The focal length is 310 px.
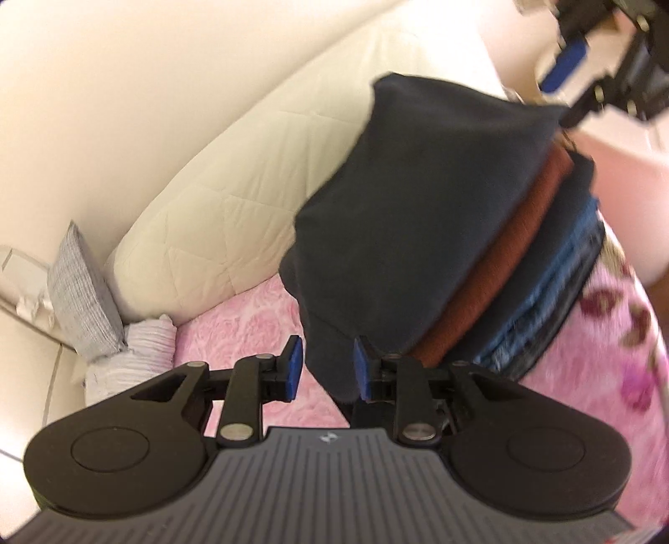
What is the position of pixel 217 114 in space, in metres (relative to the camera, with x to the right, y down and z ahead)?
(-0.225, -0.310, 0.531)

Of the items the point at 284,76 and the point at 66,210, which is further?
the point at 66,210

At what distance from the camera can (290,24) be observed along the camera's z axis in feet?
1.354

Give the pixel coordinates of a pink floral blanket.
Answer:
(234,330)

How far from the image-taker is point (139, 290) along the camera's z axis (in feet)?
2.096

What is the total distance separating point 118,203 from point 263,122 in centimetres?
48.1

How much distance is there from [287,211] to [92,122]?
53.2 cm

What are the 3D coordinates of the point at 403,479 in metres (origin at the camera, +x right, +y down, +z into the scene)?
(0.013, 0.038, 0.046)

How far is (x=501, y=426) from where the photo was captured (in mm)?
56

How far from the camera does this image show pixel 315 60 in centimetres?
44.2

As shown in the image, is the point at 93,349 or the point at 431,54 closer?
the point at 431,54

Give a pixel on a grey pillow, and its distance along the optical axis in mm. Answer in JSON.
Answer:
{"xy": [79, 293], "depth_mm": 588}

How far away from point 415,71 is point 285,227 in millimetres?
318

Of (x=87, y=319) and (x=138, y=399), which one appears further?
(x=87, y=319)

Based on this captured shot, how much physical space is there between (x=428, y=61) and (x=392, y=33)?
0.075m

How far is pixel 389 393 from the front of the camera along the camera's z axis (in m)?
0.099

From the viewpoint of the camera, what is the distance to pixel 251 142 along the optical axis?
460 millimetres

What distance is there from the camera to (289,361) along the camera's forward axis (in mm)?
110

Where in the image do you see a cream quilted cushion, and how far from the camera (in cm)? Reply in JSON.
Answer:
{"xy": [218, 218], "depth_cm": 51.1}

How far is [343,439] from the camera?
0.060m

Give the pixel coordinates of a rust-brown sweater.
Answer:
(494, 285)

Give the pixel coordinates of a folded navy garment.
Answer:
[418, 218]
